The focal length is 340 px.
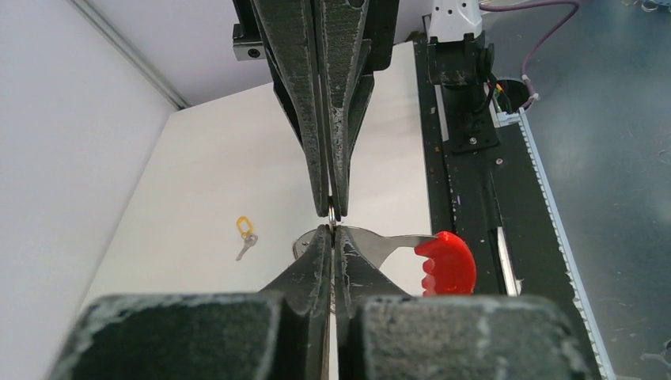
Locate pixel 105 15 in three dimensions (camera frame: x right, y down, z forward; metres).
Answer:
(-0.560, -0.425, 0.813)

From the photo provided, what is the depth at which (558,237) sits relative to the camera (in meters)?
0.421

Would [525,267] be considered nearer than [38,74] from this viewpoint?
Yes

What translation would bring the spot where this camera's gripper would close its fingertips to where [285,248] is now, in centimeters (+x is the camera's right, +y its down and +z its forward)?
(-8.6, 7.8, 42.3)

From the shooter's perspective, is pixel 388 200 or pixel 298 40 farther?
pixel 388 200

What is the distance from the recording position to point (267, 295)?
0.035m

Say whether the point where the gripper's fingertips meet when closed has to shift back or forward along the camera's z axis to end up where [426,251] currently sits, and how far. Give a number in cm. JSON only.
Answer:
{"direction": "forward", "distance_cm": 1.9}

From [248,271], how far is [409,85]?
1.534 ft

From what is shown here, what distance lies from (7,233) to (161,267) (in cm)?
26.2

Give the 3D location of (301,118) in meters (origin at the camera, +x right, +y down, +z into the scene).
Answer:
(-0.013, -0.027, 0.125)

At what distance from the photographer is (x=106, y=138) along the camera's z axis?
0.799 metres

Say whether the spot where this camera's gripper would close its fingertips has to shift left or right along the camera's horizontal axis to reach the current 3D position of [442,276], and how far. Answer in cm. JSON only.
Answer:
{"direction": "right", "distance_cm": 5.4}

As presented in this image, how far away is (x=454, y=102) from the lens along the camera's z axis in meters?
0.557

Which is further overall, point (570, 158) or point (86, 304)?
point (86, 304)

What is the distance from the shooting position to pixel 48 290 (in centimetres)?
64.2

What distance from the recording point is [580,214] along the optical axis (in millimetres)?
425

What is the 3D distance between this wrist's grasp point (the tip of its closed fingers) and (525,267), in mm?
362

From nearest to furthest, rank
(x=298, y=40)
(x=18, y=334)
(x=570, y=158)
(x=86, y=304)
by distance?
1. (x=298, y=40)
2. (x=570, y=158)
3. (x=18, y=334)
4. (x=86, y=304)

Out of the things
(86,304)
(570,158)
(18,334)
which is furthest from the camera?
(86,304)

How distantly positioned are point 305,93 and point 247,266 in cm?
50.8

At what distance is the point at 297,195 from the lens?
2.059 feet

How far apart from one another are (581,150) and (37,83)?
985 mm

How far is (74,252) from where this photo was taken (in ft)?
2.283

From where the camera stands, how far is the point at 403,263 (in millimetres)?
483

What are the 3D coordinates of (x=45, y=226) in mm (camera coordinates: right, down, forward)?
(-568, 67, 655)

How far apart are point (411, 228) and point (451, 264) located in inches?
13.72

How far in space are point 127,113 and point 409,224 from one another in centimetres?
77.5
